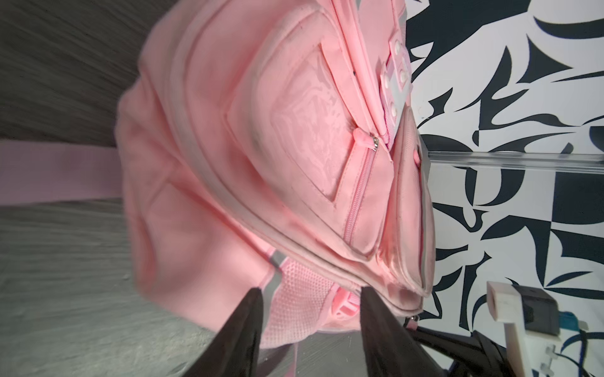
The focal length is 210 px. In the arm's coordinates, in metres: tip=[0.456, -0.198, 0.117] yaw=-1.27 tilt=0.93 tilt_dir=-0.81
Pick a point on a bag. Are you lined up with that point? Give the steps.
Bag: at (321, 176)
Going straight down, the gripper lands at: (203, 246)
Offset right in the image ≈ 0.063 m
Offset up in the image ≈ 0.047 m
Image right, in the arm's axes = (cos(yaw), sin(yaw)) = (cos(-1.27), sin(-1.27)) = (0.296, -0.955)
Image up, in the arm's axes = (-sin(yaw), cos(yaw)) = (0.955, 0.296)
Move = offset right × image right + offset up × image up = 0.063 × (0.296, -0.955) + 0.047 × (0.955, 0.296) = (0.064, -0.046) m
Target = tip + move = (0.456, -0.198) + (0.064, -0.046) = (0.520, -0.244) m
Length of the move = √(0.064² + (-0.046)²) = 0.079 m
Lined up (within 0.02 m)? 0.079 ≥ 0.02, so no
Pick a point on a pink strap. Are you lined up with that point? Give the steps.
Pink strap: at (89, 166)
Going straight down, the gripper lands at: (203, 246)
Offset right in the image ≈ -0.055 m
Offset up in the image ≈ 0.057 m
Image right, in the arm's axes = (cos(yaw), sin(yaw)) = (cos(-1.27), sin(-1.27)) = (0.296, -0.955)
Image up, in the arm's axes = (-sin(yaw), cos(yaw)) = (0.955, 0.296)
Move = offset right × image right + offset up × image up = -0.055 × (0.296, -0.955) + 0.057 × (0.955, 0.296) = (0.038, 0.069) m
Target = tip + move = (0.456, -0.198) + (0.038, 0.069) = (0.494, -0.129) m
Length of the move = √(0.038² + 0.069²) = 0.079 m
Lined up (within 0.02 m)? 0.079 ≥ 0.02, so no
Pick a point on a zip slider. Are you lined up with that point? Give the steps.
Zip slider: at (368, 140)
Going straight down, the gripper lands at: (203, 246)
Offset right in the image ≈ 0.126 m
Offset up in the image ≈ 0.076 m
Image right, in the arm's axes = (cos(yaw), sin(yaw)) = (cos(-1.27), sin(-1.27)) = (0.296, -0.955)
Image up, in the arm's axes = (-sin(yaw), cos(yaw)) = (0.955, 0.296)
Move = offset right × image right + offset up × image up = 0.126 × (0.296, -0.955) + 0.076 × (0.955, 0.296) = (0.110, -0.098) m
Target = tip + move = (0.456, -0.198) + (0.110, -0.098) = (0.566, -0.296) m
Length of the move = √(0.110² + (-0.098)²) = 0.147 m
Lined up (within 0.02 m)? 0.147 ≥ 0.02, so no
